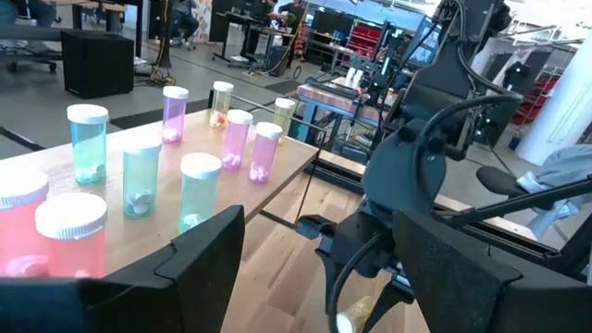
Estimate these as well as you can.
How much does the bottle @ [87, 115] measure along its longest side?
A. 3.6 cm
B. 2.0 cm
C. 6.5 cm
C. 6.5 cm

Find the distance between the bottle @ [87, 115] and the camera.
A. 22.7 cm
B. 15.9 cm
A. 22.7 cm

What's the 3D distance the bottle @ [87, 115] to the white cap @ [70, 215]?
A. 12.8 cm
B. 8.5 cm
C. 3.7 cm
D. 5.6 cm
A. 12.8 cm

